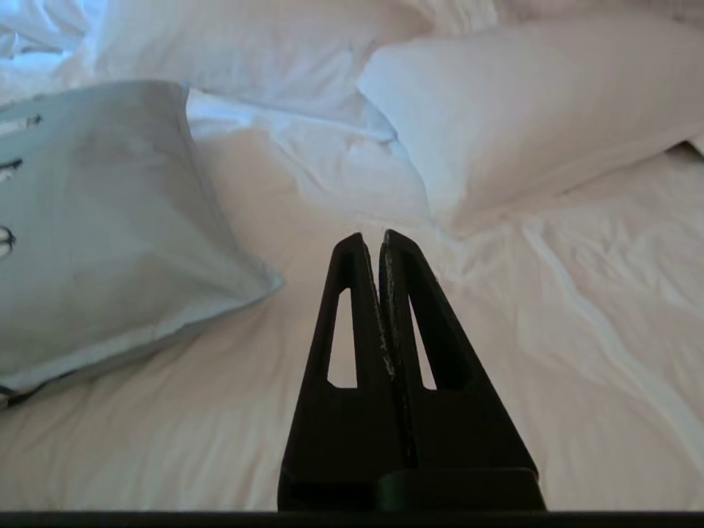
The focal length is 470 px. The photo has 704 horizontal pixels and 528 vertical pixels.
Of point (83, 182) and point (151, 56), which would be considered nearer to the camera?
point (83, 182)

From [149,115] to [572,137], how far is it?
619mm

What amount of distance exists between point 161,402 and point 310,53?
720 millimetres

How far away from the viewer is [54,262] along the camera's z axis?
40.5 cm

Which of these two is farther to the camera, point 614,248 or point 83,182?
point 614,248

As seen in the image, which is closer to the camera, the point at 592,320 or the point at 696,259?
the point at 592,320

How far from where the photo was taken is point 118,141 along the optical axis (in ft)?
1.74

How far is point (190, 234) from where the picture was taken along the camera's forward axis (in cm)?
44.1

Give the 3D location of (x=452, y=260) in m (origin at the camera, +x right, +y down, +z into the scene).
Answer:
(0.133, -0.004, 0.638)

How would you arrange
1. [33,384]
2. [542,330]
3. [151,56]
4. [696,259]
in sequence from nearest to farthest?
[33,384] → [542,330] → [696,259] → [151,56]

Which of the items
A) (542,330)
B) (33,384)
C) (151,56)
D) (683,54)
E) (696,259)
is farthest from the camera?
(151,56)

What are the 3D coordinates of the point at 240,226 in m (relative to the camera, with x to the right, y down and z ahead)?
(-0.160, -0.053, 0.674)

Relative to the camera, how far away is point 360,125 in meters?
0.91

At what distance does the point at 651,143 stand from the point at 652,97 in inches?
3.07

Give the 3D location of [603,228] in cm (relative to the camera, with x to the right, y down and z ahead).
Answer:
(37.6, -5.3, 71.3)

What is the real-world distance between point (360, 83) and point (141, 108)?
418 mm

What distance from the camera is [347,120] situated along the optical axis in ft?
3.01

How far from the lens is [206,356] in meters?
0.50

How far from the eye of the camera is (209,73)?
3.161ft

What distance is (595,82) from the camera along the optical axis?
75.0 centimetres

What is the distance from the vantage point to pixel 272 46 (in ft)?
3.03

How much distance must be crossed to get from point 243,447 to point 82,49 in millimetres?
1012

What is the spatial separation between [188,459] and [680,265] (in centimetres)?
67.7
